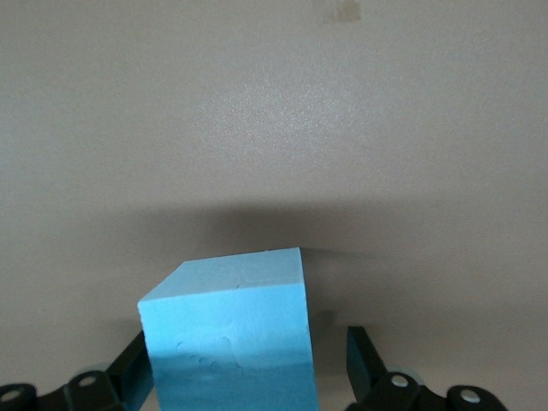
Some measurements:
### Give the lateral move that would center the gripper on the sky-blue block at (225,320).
Left by 0.8 cm.

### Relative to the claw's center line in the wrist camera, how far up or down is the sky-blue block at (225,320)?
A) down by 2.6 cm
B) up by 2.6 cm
B)

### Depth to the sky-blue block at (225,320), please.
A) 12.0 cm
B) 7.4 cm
A)

